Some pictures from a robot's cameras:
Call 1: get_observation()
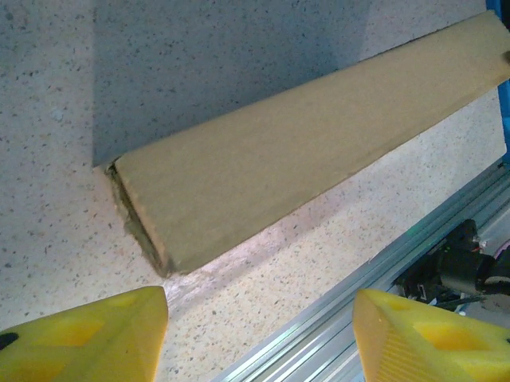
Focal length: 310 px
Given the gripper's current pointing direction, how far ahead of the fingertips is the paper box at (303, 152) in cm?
about 6.9cm
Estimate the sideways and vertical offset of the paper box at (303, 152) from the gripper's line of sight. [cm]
right by 2.0cm, up by 2.3cm
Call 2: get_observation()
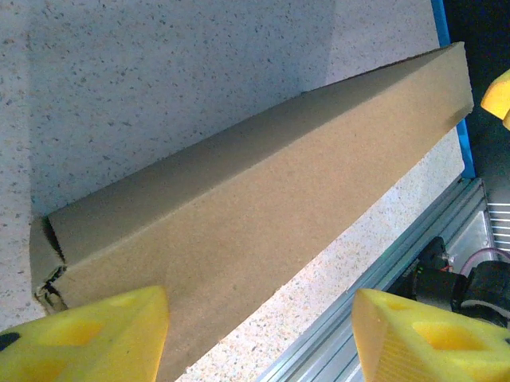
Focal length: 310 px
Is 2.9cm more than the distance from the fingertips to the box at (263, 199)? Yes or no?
no
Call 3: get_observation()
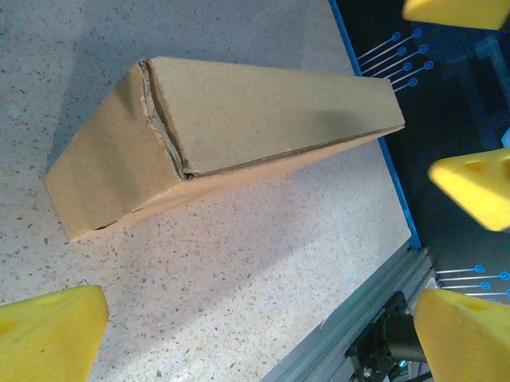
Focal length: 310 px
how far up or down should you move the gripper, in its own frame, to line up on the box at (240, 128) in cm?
up by 3.4cm
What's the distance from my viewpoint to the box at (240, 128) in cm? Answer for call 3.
about 13.9cm
